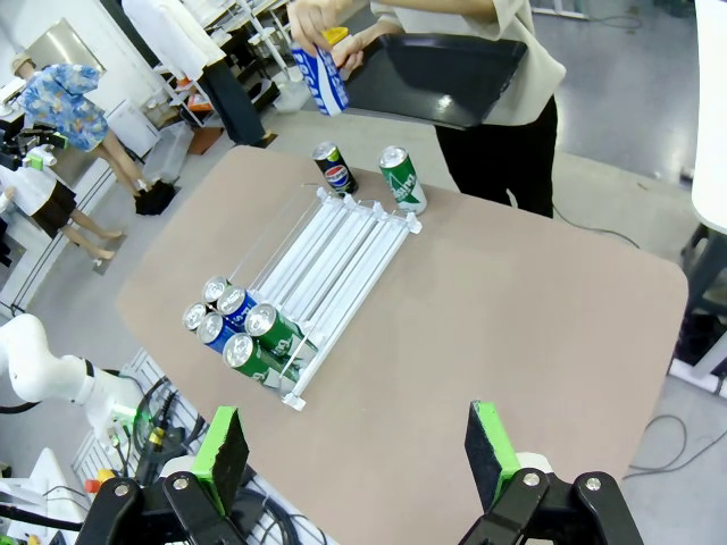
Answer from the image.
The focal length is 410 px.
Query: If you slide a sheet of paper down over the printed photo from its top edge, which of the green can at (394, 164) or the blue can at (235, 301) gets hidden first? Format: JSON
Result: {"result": "the green can"}
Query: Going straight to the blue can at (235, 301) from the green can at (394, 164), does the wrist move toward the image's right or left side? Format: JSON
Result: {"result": "left"}
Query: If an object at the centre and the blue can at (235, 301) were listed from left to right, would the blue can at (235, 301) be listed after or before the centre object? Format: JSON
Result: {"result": "before"}
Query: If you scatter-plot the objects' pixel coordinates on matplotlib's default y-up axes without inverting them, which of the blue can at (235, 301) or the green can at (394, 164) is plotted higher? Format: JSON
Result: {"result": "the blue can"}
